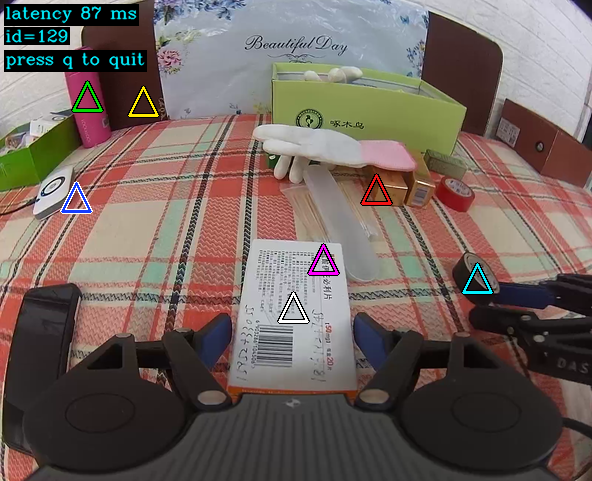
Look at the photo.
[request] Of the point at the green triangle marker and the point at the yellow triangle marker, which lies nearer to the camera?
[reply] the point at the green triangle marker
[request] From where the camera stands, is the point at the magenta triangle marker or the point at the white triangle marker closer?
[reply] the point at the white triangle marker
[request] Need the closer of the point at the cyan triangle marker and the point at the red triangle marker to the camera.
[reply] the point at the cyan triangle marker
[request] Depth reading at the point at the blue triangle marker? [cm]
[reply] 26.2 centimeters
